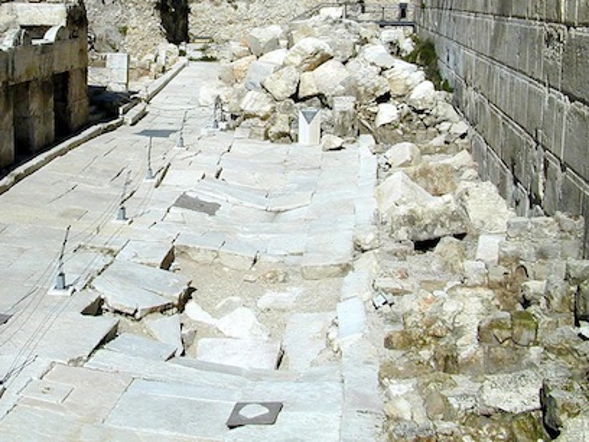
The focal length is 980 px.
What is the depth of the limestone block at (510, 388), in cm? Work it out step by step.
Endpoints: (479, 395), (542, 386)
Real size: about 35.1 cm
Apparent size = sqrt((542 - 479)^2 + (395 - 386)^2) = 64 px
Distance from the camera = focal length * real size / apparent size = 980 * 35.1 / 64 = 537.5 cm
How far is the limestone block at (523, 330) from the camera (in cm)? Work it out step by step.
Endpoints: (524, 310), (524, 346)
Real size: about 22.0 cm
Apparent size = 346 - 310 = 36 px
Distance from the camera = focal length * real size / apparent size = 980 * 22.0 / 36 = 598.9 cm
